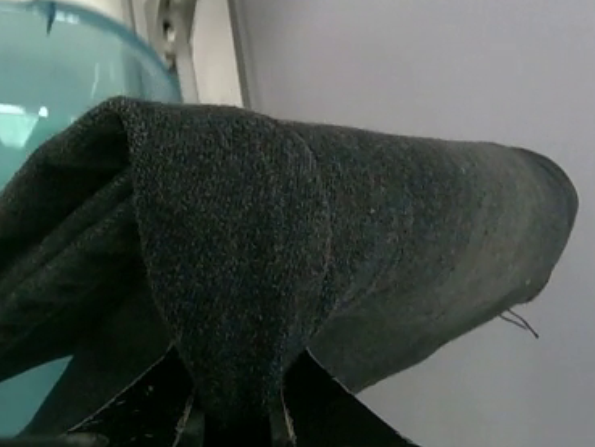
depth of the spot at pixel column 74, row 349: 6.6 in
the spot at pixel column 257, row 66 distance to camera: 23.8 in
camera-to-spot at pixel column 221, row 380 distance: 3.6 in
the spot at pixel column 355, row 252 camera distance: 4.6 in
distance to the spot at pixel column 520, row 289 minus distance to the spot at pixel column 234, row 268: 4.8 in
